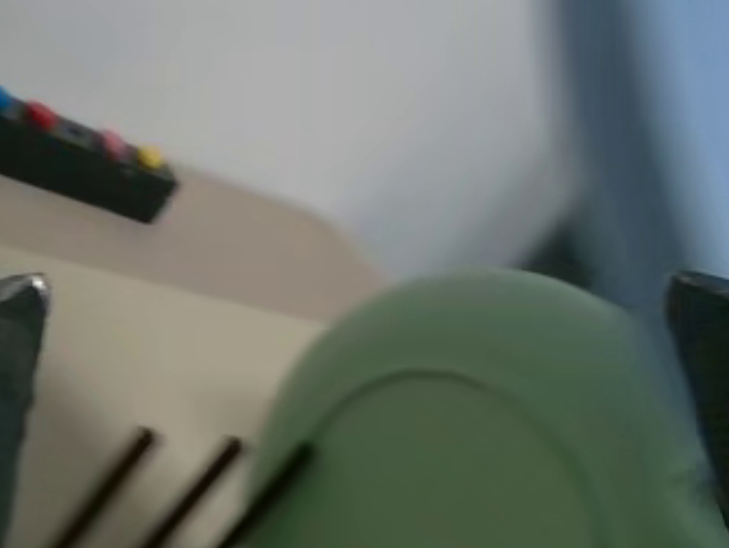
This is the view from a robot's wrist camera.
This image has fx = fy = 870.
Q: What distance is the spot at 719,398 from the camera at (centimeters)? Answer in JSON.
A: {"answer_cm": 9.6}
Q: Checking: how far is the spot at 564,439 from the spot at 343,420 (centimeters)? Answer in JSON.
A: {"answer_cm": 8.1}
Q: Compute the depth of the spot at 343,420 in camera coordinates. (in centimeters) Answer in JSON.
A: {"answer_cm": 31.0}
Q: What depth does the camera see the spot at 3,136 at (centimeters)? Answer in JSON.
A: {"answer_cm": 54.4}
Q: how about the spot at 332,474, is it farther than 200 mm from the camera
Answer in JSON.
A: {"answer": true}
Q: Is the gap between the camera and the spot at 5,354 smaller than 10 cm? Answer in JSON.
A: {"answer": true}
